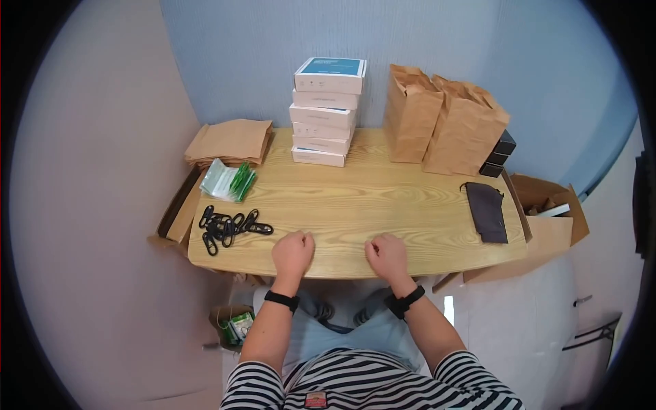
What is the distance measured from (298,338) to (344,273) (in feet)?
0.86

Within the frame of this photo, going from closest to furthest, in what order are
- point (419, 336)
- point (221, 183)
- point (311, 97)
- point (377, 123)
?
point (419, 336) → point (311, 97) → point (221, 183) → point (377, 123)

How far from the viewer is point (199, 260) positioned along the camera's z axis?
0.50 metres

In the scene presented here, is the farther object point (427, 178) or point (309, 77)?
point (427, 178)

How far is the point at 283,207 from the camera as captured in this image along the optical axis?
60.2 centimetres

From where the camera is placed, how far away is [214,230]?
0.55m

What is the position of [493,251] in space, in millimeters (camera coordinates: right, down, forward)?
(525, 149, 518)

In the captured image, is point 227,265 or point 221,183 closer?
point 227,265

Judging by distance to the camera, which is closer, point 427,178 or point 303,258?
point 303,258

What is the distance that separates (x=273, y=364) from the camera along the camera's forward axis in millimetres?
313

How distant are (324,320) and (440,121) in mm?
1054

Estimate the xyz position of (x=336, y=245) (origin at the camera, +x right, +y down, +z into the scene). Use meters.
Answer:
(0.015, 0.106, 0.547)

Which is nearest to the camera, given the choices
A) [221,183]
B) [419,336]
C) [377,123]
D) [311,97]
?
[419,336]

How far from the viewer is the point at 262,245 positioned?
1.777 ft

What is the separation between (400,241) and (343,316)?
80.2 centimetres

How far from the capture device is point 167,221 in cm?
56.1

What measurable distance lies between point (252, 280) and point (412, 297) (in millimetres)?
1089

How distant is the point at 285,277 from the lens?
0.45 m

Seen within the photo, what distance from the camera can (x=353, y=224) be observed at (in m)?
0.58

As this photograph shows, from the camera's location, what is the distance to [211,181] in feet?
2.02

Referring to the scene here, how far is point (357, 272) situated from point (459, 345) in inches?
12.59

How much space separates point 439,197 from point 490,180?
0.32 m

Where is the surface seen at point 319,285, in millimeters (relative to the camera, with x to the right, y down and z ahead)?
(-65, 465, 1151)
